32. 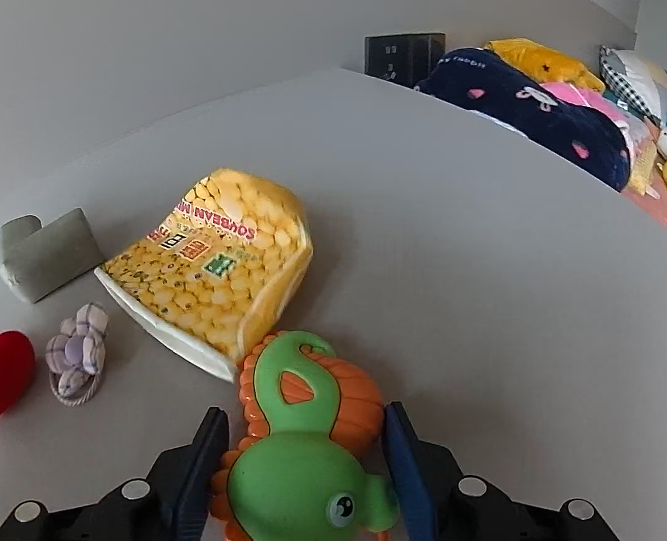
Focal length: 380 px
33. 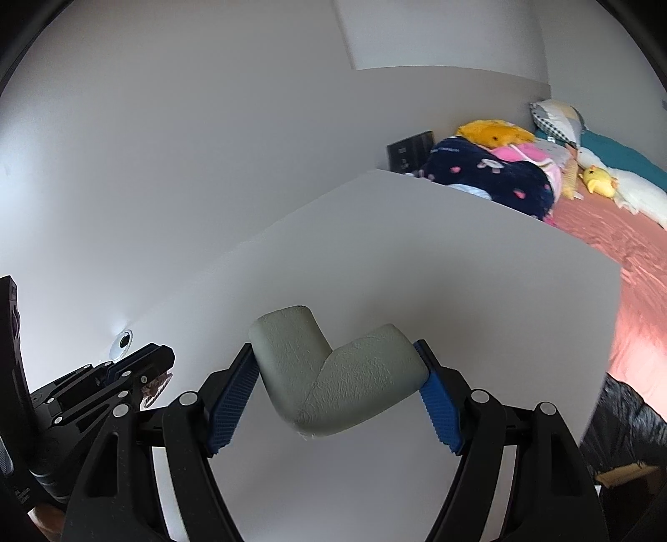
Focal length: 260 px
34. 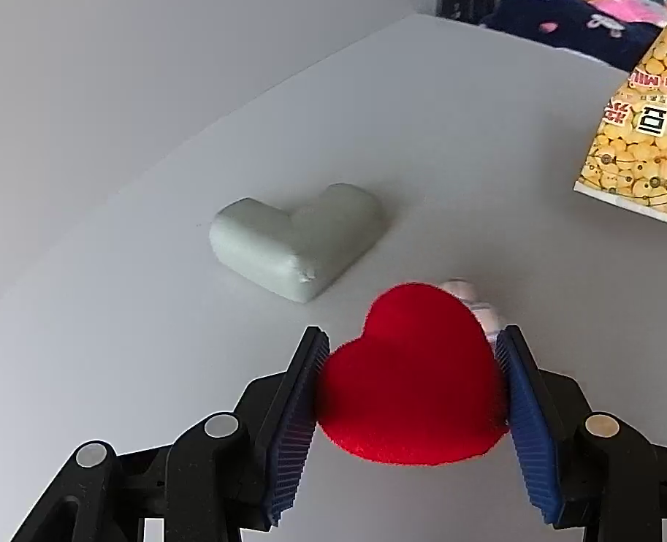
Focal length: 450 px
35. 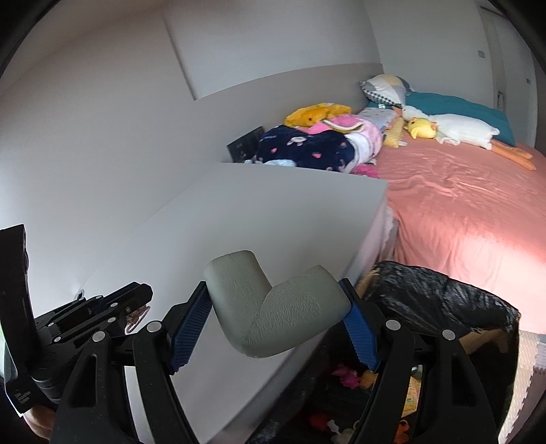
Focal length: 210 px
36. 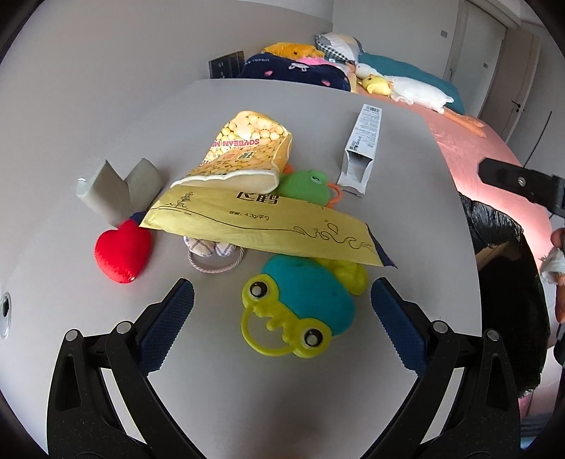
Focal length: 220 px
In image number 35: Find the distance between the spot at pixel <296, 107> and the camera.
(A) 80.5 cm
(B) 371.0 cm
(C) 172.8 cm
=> (A)
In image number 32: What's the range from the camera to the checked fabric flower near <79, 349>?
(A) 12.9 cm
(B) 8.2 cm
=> (A)
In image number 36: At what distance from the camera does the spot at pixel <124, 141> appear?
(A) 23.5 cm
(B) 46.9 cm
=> (A)
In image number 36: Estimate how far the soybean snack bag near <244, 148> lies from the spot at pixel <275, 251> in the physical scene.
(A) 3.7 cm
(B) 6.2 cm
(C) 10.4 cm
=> (C)
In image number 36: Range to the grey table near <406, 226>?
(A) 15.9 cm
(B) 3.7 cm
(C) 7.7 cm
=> (A)
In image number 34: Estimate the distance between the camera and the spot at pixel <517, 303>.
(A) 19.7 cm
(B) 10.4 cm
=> (A)
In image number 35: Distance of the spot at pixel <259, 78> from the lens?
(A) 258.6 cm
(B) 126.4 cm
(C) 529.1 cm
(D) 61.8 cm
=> (D)
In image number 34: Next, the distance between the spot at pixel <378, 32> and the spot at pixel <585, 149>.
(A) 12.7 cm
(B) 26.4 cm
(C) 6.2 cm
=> (B)
